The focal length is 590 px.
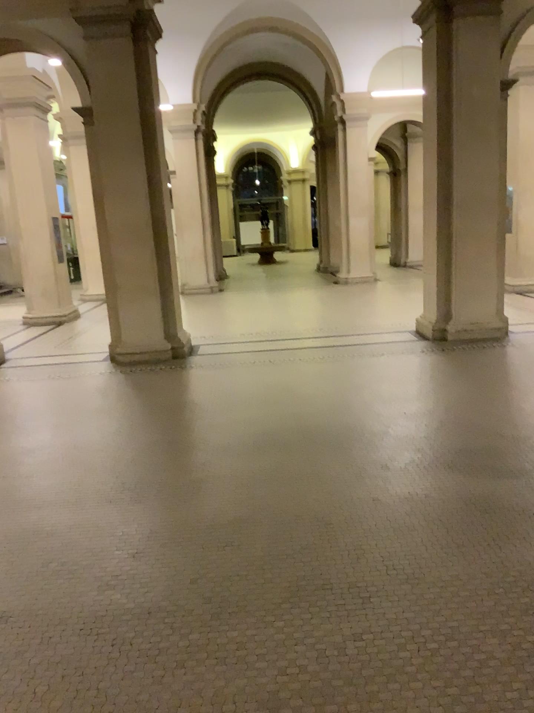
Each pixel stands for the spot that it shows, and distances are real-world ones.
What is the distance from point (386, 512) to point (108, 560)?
60.4 inches

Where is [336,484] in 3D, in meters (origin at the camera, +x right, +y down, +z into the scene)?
(0.45, 0.86, 3.74)

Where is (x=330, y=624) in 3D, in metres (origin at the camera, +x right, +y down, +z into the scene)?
(0.27, 1.14, 2.46)

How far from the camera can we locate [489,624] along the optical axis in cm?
240

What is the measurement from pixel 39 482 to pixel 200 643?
6.94 feet

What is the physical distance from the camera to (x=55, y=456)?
4.45 metres

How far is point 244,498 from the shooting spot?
3.63 meters

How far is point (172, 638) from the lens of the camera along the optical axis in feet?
8.00

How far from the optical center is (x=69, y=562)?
3.05 m

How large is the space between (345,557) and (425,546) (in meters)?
0.42

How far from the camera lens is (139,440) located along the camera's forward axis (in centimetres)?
469

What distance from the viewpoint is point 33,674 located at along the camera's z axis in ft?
7.46

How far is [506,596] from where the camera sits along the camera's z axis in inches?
101

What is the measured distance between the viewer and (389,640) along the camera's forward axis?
92.3 inches

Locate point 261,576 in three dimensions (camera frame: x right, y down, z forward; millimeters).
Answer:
(-21, 1083, 2816)

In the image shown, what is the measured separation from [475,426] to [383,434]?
0.72 m

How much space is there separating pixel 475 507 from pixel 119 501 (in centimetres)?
213
